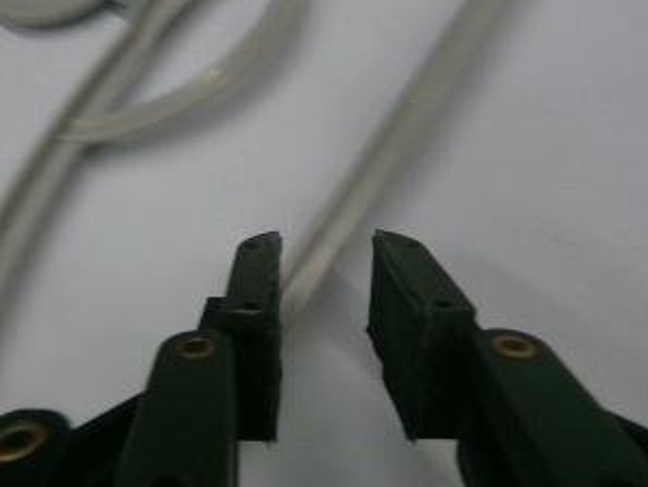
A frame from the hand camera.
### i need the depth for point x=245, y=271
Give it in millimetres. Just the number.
87

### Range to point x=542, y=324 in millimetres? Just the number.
140

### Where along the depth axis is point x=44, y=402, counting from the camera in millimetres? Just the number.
135

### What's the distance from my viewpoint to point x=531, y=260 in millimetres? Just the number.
141

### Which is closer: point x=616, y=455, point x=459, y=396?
point x=616, y=455

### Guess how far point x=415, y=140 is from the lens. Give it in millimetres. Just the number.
164

